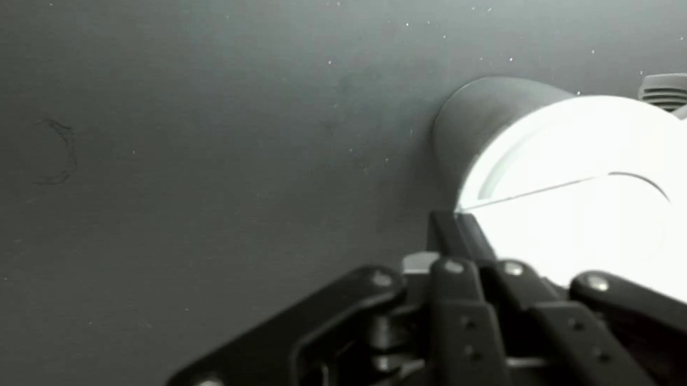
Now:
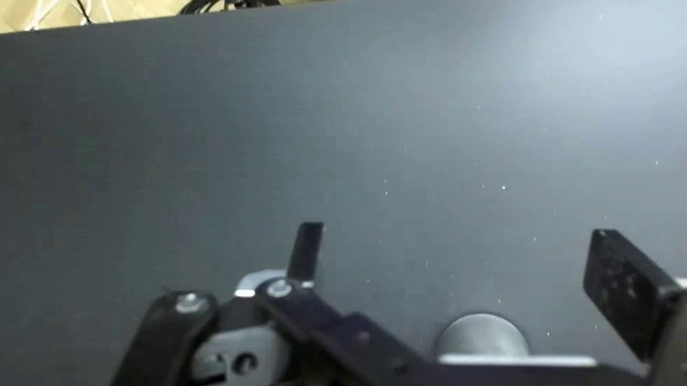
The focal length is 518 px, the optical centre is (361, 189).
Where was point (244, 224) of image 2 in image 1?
[140, 8]
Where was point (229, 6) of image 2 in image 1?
out of view
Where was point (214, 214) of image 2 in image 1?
[93, 0]
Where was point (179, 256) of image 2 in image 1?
[58, 70]
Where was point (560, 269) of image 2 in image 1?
[592, 1]
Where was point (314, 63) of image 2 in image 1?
out of view
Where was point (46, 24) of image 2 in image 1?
out of view
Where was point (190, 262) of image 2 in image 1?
[76, 77]
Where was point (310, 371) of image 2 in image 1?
on the gripper
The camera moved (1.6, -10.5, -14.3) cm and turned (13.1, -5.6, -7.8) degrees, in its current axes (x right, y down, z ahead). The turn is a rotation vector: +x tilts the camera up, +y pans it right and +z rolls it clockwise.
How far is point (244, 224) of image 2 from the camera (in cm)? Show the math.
Match in image 1: (140, 8)
Lens distortion: small
Without the rotation = (140, 8) rotated by (-13.1, 5.6, 7.8) degrees = (224, 114)
Shift in y = 114 − 224 = -110 px
Pixels from centre = 114 − 189 = -75 px
Depth = (focal length × move down − pixels from centre × move ahead) ÷ shift = (518 × (-10.5) − (-75) × (-14.3)) ÷ (-110) = (-5439 − 1072.5) ÷ (-110) = -6511.5 ÷ (-110) = 59.2 cm
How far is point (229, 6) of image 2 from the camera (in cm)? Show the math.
Match in image 1: out of view, so can't triangulate
Estimated depth ≈ 65.6 cm
